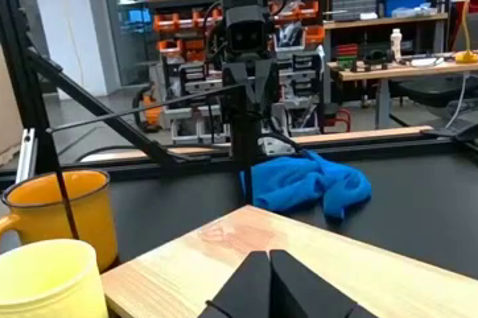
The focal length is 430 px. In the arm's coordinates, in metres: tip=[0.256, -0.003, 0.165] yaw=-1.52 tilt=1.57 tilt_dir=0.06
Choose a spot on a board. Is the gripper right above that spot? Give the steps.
Board: at (421, 300)
Spot straight below the gripper: below the picture
Gap right in the picture ≈ 0.109 m
Gap up in the picture ≈ 0.156 m
Picture right, in the arm's axes = (cos(yaw), sin(yaw)) = (cos(-1.52), sin(-1.52)) = (0.051, -0.999)
Picture up, in the arm's axes = (-sin(yaw), cos(yaw)) = (0.999, 0.051)
Move = gap right * picture right + gap up * picture up = 0.109 * (0.051, -0.999) + 0.156 * (0.999, 0.051) = (0.161, -0.101) m
Target = tip + move = (0.256, -0.003) + (0.161, -0.101) = (0.417, -0.104) m
Length of the move = sqrt(0.161^2 + (-0.101)^2) = 0.190 m
Lined up (within 0.02 m)? 0.190 >= 0.02, so no
